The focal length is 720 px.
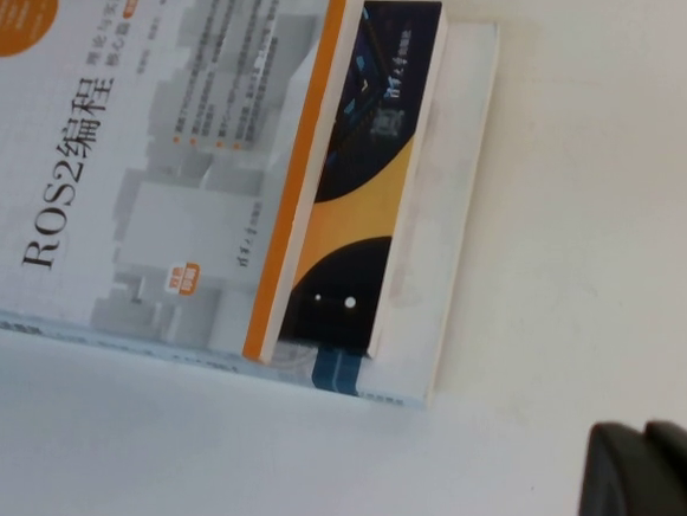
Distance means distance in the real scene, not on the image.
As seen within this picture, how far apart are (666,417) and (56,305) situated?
0.272 meters

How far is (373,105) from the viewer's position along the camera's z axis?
338 millimetres

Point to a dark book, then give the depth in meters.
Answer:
[361, 210], 0.321 meters

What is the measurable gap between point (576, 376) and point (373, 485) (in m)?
0.103

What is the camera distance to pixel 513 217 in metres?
0.352

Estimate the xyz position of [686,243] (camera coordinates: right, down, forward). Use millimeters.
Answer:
(158, -7, 331)

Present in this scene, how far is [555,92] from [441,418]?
176 mm

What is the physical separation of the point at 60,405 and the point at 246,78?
0.186 meters

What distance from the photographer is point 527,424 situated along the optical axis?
1.038ft

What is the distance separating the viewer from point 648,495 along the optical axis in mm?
90

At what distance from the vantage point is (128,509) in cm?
33.7

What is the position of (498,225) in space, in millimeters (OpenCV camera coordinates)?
(76, -16, 352)

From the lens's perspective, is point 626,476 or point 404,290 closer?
point 626,476

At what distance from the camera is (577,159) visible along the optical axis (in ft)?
1.168

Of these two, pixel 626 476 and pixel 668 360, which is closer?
pixel 626 476

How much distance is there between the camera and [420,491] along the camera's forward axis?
31.5 cm

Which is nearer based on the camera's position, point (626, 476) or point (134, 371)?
point (626, 476)

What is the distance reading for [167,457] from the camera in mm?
342
